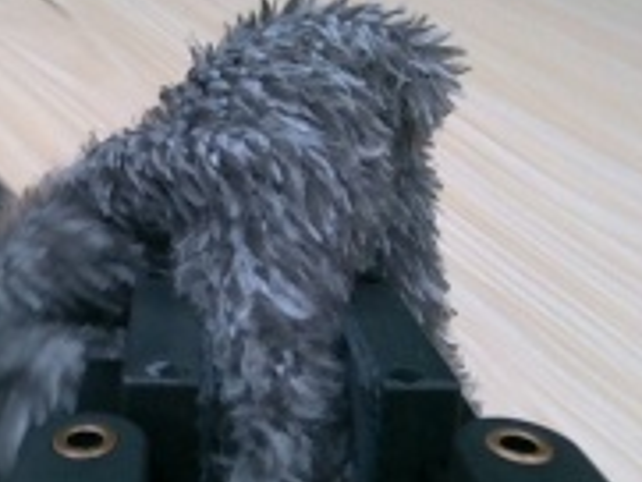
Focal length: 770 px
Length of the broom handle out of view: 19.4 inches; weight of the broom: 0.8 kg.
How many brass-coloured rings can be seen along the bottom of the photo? There are two brass-coloured rings.
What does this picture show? A fluffy grey item sits between the black jaws of a gripper, above a pale surface that looks like wood.
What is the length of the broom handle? 19.4 inches
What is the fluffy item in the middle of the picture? A grey furry cloth or plush item
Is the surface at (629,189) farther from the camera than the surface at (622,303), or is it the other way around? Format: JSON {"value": "surface at (629,189)"}
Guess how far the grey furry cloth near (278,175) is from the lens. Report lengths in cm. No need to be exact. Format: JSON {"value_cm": 9}
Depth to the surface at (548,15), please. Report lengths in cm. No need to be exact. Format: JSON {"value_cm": 48}
